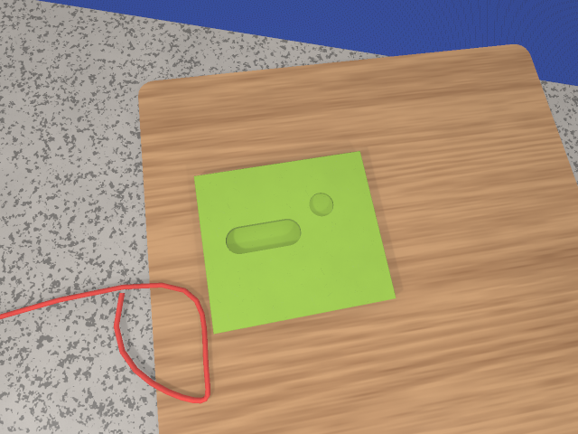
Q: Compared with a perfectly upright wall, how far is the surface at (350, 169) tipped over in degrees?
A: 90 degrees.
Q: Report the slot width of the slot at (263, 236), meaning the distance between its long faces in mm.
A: 24 mm.
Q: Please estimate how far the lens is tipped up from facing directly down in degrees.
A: 13 degrees.
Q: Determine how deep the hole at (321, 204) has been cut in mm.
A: 3 mm.
